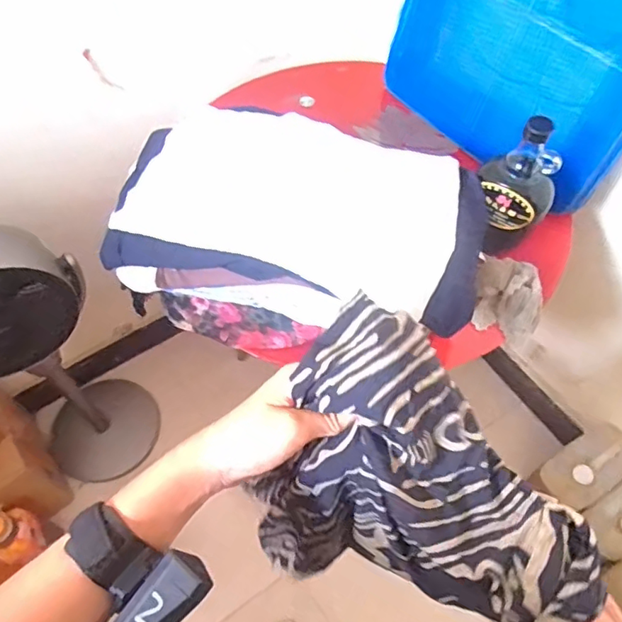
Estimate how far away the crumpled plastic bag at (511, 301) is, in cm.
87.8
